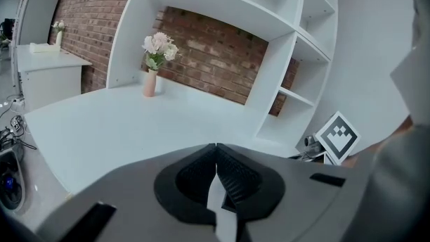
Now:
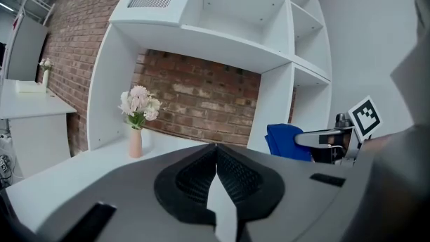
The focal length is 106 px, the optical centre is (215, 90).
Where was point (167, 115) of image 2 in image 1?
[179, 67]
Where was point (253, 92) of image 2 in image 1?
[258, 58]
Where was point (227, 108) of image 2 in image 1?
[233, 68]
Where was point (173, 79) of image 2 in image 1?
[188, 36]
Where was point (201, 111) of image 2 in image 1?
[209, 67]
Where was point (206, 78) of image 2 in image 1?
[218, 38]
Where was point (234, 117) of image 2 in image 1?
[238, 78]
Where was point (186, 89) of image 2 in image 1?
[199, 46]
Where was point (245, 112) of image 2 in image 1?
[248, 74]
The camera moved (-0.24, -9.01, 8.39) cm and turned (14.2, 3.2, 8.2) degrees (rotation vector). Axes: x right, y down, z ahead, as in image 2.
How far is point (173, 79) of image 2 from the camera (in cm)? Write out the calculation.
Same point in image 1: (188, 36)
Lens distortion: too large to triangulate
Depth by eye ~ 58.5 cm
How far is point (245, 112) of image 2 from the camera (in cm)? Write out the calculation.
Same point in image 1: (248, 74)
Lens distortion: small
With the camera's turn undone = (248, 74) rotated by (-14.2, -3.2, -8.2) degrees = (241, 96)
Parallax in y = 96 - 112 = -16 px
Pixels from centre = 96 - 90 = 6 px
Depth = (focal length * move down - pixels from centre * move ahead) / parallax = (106 * (-9.01) - 6 * 8.39) / (-16) = (-955.06 - 50.34) / (-16) = -1005.4 / (-16) = 62.8 cm
